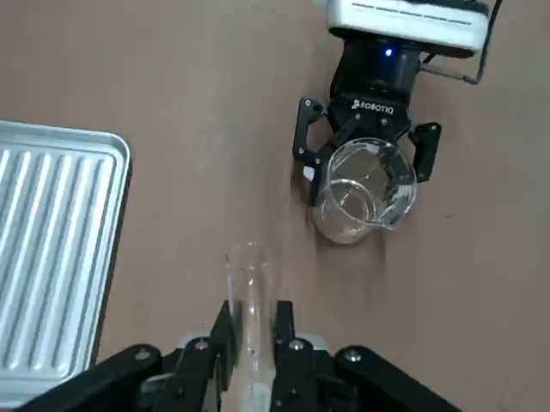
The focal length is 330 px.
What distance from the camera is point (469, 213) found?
39.2 centimetres

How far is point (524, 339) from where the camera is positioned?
1.179ft

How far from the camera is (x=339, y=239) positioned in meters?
0.351

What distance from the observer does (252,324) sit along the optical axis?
12.7 centimetres

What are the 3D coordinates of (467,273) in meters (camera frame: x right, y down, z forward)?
(0.214, 0.070, 0.371)

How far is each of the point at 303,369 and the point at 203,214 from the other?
0.897ft

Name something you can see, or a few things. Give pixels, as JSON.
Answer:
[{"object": "clear test tube", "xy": [249, 301]}, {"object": "beaker", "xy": [366, 190]}]

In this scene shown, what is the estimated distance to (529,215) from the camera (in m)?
0.402

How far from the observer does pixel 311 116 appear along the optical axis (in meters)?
0.322

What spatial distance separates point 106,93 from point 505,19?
56.1 centimetres

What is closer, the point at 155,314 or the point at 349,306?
the point at 155,314

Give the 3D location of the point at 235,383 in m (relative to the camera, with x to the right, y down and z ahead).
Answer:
(-0.016, 0.070, 0.134)

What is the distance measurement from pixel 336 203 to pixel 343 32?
0.142 metres

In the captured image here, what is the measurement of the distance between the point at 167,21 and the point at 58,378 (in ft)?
1.322

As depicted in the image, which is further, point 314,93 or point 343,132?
point 314,93

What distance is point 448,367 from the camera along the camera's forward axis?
1.117ft

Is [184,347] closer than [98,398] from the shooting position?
No

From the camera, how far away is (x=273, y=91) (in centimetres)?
40.2
